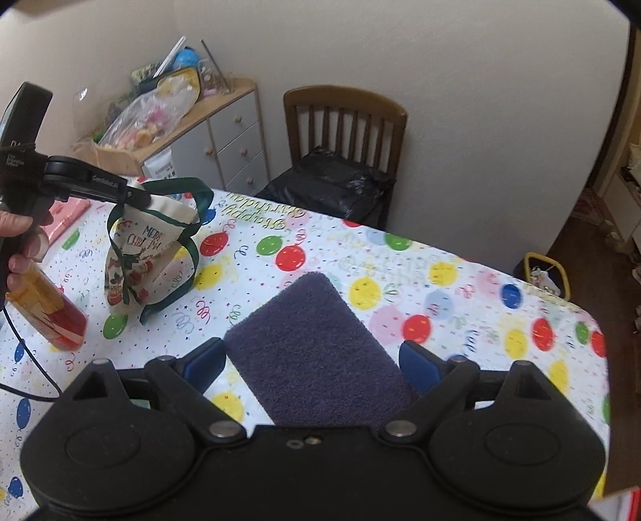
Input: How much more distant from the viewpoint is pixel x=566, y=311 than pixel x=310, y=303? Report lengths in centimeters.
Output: 17.0 centimeters
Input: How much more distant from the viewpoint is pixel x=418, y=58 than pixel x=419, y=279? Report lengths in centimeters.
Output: 30.6 centimeters
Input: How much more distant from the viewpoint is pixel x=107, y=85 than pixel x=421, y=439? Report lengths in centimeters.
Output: 52.8 centimeters
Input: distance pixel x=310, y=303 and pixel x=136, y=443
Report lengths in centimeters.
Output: 10.7 centimeters
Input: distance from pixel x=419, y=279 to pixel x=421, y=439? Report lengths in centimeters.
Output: 33.2 centimeters
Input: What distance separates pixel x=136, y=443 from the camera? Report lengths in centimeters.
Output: 4.8 centimeters
